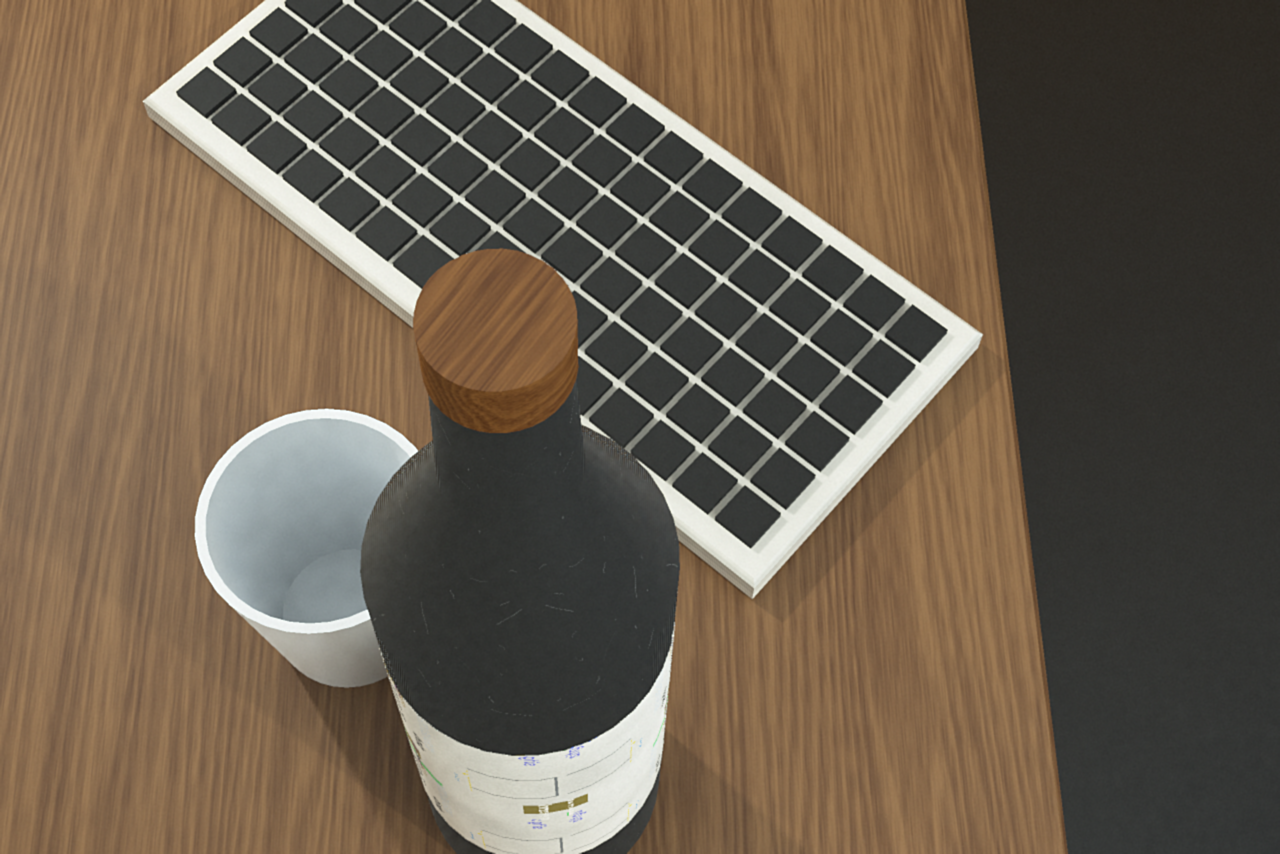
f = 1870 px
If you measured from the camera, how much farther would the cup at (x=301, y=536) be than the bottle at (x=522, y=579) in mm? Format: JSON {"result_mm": 223}
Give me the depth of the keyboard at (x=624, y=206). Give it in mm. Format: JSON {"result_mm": 692}
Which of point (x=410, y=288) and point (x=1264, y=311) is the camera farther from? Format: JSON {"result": "point (x=1264, y=311)"}
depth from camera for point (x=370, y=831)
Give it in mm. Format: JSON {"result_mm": 602}
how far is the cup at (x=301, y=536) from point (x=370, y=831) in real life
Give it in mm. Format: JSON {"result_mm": 100}
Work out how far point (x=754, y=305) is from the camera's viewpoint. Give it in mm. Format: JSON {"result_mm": 671}
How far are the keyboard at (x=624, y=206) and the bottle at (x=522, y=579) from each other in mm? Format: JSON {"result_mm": 314}
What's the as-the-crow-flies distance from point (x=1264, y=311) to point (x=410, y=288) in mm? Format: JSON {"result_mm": 1195}
